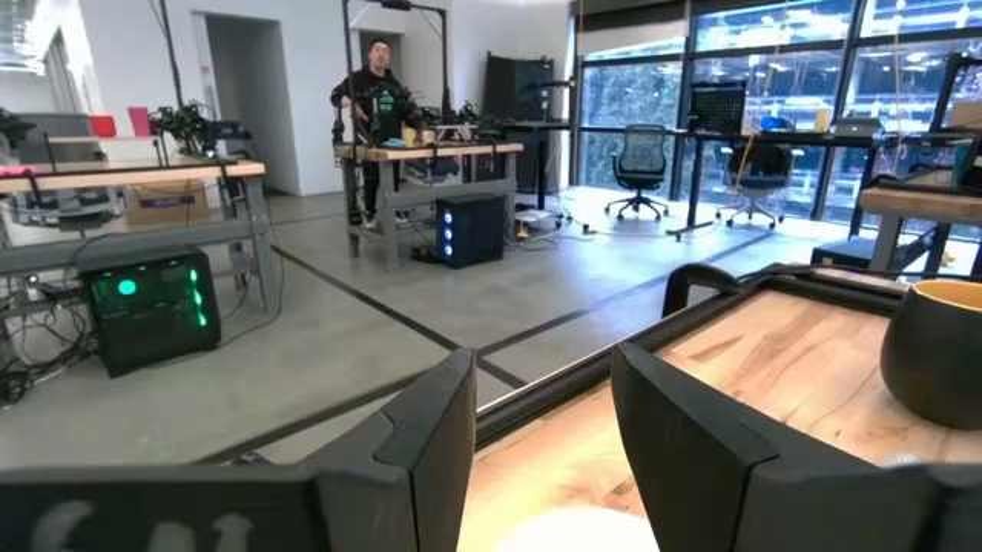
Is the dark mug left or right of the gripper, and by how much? 34.1 cm right or so.
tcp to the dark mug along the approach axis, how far 26.0 cm or so.
